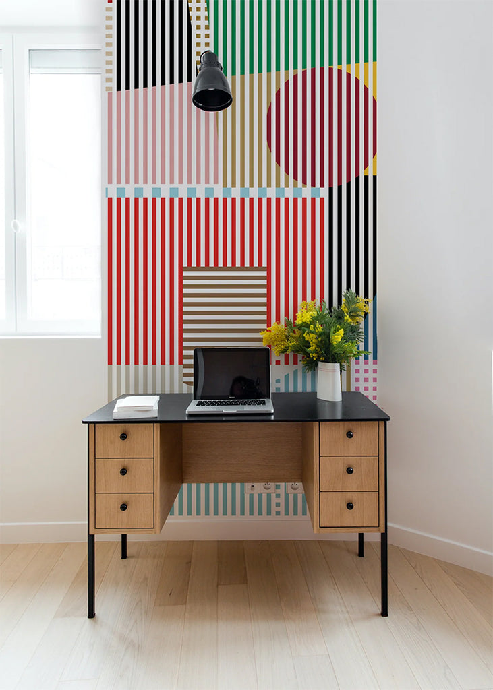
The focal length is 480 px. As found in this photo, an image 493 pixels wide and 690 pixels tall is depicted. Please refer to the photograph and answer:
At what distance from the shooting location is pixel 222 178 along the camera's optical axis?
7.95 ft

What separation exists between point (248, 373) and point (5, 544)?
1.57 m

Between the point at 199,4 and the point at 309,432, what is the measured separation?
217 cm

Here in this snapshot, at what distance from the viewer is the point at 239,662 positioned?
159 cm

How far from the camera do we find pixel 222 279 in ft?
8.02

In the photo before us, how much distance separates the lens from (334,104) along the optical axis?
2.41m

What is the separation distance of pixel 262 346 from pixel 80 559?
4.47 ft

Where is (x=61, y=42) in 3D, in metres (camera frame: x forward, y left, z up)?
(2.49, 0.97, 1.58)

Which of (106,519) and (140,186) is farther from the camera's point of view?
(140,186)

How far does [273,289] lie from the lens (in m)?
2.45

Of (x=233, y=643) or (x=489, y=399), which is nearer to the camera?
(x=233, y=643)

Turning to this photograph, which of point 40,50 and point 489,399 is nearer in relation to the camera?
point 489,399

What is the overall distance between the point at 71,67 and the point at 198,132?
801mm

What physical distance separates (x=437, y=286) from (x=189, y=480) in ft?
4.93

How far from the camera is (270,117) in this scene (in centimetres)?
242

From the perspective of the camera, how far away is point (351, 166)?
2.42 m

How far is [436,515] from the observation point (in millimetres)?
2291

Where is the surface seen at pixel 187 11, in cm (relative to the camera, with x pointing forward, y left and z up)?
(238, 30, 167)

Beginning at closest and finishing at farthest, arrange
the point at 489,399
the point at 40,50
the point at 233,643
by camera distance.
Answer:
the point at 233,643
the point at 489,399
the point at 40,50

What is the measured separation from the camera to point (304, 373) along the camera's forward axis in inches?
97.0

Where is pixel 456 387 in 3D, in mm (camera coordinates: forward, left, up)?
(2209, -973, -196)

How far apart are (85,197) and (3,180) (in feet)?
1.44

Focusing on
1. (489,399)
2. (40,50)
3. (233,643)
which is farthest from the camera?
(40,50)
